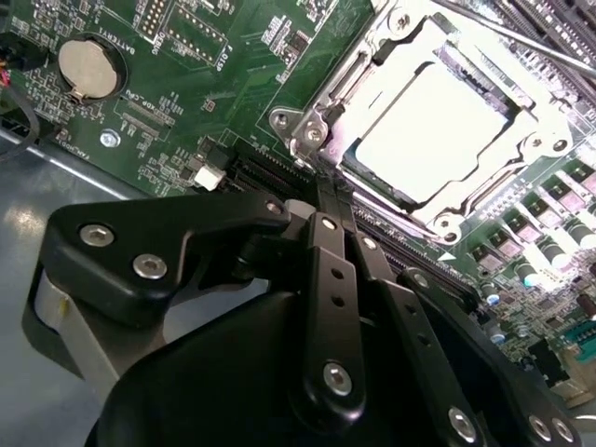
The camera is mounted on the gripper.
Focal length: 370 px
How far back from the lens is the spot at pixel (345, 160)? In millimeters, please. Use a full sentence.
The distance from the camera to the spot at pixel (345, 160) is 146 mm.
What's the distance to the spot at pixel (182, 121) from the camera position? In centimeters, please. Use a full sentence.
In camera coordinates, the spot at pixel (182, 121) has a depth of 14.3 cm.
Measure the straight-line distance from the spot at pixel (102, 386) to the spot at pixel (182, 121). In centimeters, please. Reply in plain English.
Straight-line distance, the spot at pixel (102, 386) to the spot at pixel (182, 121): 10.5 cm.
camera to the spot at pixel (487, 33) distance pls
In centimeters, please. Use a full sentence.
The distance between the lens and the spot at pixel (487, 33) is 12.0 cm.
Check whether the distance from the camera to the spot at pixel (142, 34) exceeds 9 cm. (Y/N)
Y
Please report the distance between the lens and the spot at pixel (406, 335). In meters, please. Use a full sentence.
Relative to the camera, the spot at pixel (406, 335) sits at a depth of 0.081 m.
